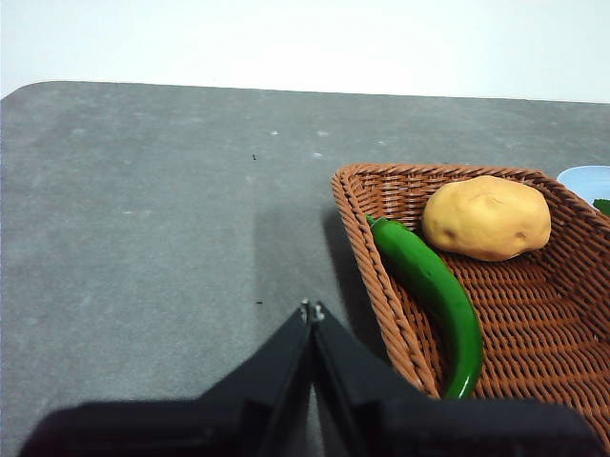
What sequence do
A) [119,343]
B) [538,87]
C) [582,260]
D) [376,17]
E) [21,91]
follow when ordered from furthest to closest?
[538,87]
[376,17]
[21,91]
[582,260]
[119,343]

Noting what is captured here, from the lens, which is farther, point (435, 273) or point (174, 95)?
point (174, 95)

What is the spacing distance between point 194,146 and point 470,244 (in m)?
0.343

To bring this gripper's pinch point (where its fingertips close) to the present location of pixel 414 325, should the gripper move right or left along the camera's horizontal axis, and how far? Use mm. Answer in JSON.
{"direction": "right", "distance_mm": 66}

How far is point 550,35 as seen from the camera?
2.479 ft

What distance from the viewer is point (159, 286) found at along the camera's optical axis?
309 millimetres

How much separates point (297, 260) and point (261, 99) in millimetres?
422

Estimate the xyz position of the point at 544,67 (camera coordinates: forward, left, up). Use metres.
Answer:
(0.789, -0.421, 0.295)

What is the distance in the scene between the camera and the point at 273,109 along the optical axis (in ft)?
2.154

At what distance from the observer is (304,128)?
23.67 inches

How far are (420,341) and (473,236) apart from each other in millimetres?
94

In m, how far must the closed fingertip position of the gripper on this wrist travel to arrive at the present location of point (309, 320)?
0.017

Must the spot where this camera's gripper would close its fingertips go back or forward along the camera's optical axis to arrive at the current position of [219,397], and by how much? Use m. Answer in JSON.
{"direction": "back", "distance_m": 0.055}

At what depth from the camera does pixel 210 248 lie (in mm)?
351

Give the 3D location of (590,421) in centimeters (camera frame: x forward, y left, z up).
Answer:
(23.2, -15.0, -10.3)

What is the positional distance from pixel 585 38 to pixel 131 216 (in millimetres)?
819

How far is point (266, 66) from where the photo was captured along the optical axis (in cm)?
71.7

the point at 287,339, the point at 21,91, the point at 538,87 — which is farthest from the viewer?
the point at 538,87

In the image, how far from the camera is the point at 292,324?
0.371ft

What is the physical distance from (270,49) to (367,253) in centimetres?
55.2

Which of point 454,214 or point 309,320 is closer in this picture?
point 309,320

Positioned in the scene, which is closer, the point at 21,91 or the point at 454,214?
the point at 454,214

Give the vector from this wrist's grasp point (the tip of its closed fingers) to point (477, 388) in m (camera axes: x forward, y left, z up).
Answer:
(0.111, -0.093, -0.063)

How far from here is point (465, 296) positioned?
27.0 centimetres

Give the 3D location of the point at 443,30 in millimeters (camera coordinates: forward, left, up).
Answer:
(726, -219, 332)

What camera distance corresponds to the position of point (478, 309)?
29.9 cm

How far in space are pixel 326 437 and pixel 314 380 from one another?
0.016 meters
